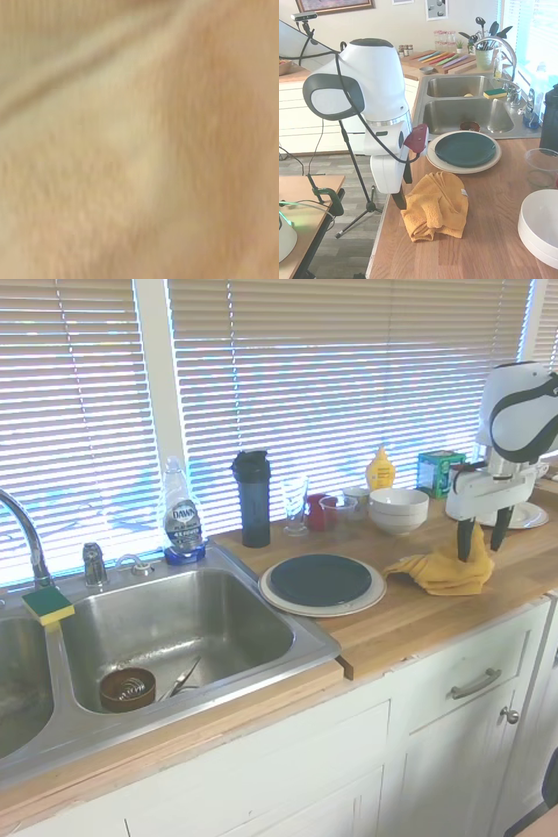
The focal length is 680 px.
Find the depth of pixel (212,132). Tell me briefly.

About 194mm from the camera.

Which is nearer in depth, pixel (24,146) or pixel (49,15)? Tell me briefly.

Pixel (24,146) is closer to the camera.

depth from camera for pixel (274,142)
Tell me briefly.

It's about 190mm away.

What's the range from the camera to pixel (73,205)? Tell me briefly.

178mm.

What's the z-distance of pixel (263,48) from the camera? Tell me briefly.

197mm.

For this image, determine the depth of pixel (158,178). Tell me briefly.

Pixel (158,178) sits about 188mm away.

